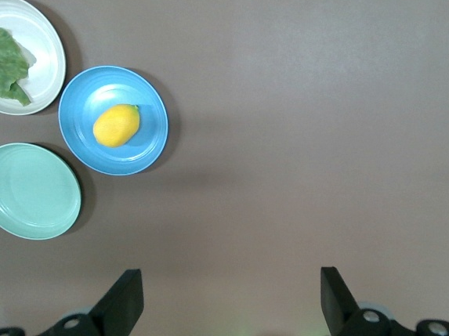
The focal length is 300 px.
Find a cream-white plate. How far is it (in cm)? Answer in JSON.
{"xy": [28, 27], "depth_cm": 52.8}
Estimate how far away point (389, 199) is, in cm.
60.1
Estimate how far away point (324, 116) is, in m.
0.564
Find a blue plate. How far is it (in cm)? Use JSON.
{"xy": [99, 88], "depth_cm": 55.3}
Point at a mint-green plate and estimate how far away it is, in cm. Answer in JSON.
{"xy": [41, 197], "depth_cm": 60.9}
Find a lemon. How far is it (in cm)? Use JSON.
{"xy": [117, 124], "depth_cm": 51.6}
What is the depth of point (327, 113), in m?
0.563
